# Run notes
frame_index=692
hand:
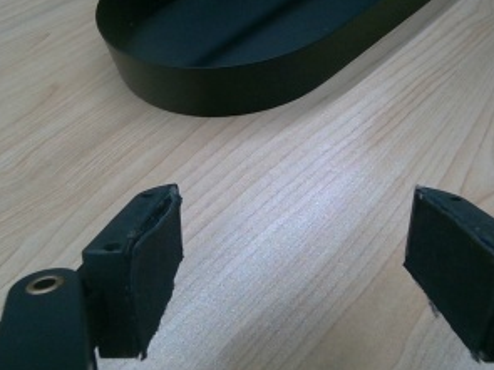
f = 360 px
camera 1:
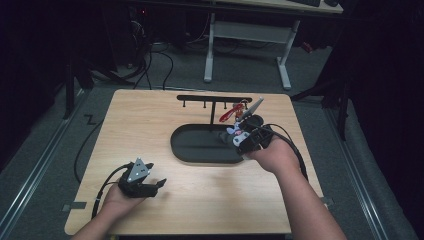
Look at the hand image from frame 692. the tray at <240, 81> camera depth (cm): 17.7
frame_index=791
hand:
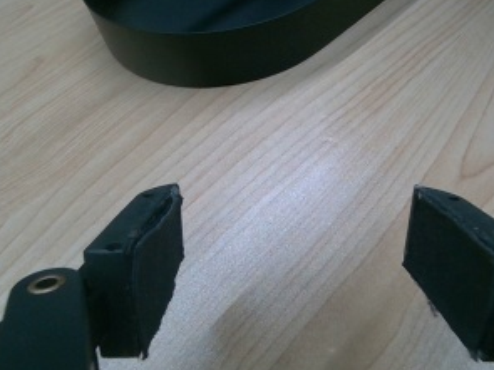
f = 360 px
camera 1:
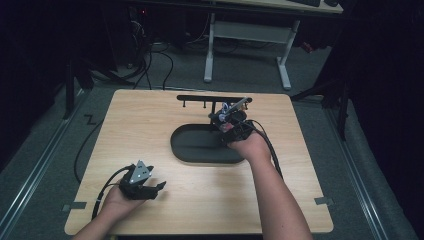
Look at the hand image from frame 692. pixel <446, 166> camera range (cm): 15.8
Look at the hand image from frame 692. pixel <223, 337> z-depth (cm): 12.8
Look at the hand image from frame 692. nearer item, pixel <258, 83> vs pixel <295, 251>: pixel <295, 251>
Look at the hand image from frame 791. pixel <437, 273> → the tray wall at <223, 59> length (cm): 13.2
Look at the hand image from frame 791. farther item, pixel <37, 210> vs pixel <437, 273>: pixel <37, 210>
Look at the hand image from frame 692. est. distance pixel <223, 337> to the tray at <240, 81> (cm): 11.6
